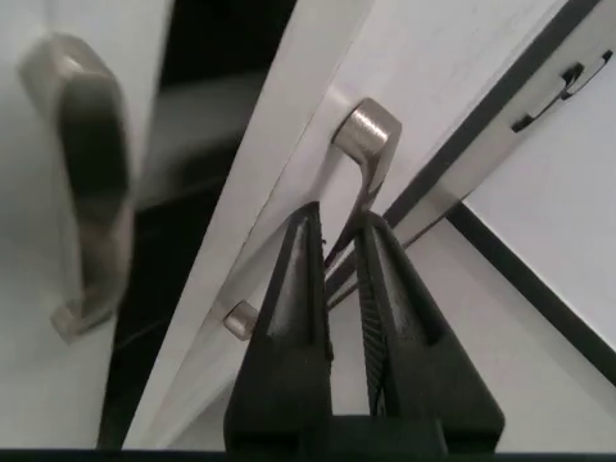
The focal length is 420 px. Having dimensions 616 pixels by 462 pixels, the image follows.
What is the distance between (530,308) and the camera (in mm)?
989

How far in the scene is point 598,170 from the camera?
79.7 cm

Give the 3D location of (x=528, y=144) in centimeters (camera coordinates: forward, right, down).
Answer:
(85.5, 45.0, -17.8)

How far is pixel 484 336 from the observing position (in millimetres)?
905

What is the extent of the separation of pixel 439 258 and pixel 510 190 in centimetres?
21.4

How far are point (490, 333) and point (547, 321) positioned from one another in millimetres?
181

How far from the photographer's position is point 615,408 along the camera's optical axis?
89.4 cm

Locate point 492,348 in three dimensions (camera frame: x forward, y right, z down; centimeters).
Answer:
(89.5, 39.6, 25.3)

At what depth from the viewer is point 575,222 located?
0.863m

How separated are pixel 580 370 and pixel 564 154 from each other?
1.627 ft

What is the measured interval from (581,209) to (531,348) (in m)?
0.324

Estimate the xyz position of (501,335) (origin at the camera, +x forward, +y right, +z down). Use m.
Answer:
(0.924, 0.429, 0.233)

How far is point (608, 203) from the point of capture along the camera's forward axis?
31.89 inches

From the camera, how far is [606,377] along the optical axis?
94.1 cm

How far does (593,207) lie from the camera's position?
830 millimetres

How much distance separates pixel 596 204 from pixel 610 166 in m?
0.081

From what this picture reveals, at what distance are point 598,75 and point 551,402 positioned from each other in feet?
2.127

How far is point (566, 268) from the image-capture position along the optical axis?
91.1cm
